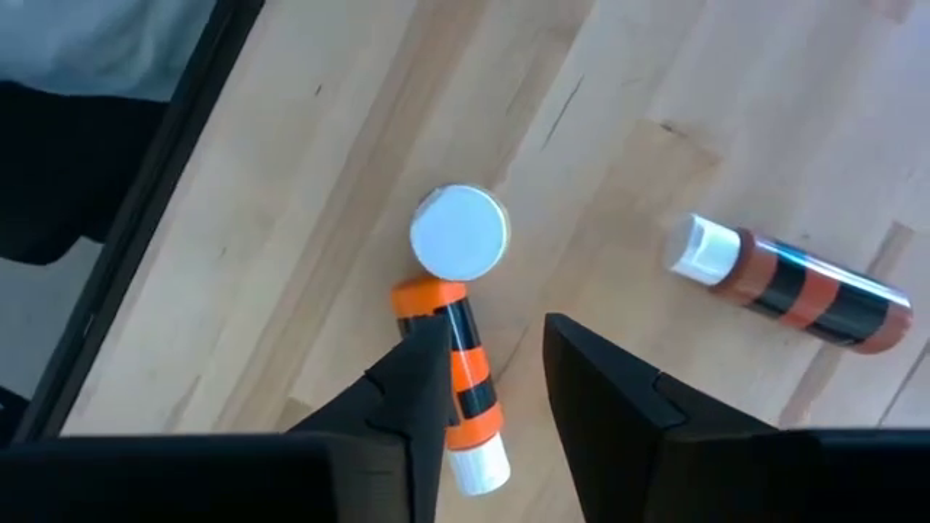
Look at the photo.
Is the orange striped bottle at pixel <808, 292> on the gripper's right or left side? In the photo, the orange striped bottle at pixel <808, 292> is found to the right of the gripper.
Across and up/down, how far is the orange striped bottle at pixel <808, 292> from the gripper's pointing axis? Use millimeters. To line the gripper up with the orange striped bottle at pixel <808, 292> in its own frame, it should move 135 millimetres to the right and 27 millimetres down.
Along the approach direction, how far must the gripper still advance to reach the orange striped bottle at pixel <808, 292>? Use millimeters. The orange striped bottle at pixel <808, 292> lies ahead of the gripper tips, along the gripper axis, by 84 millimetres.
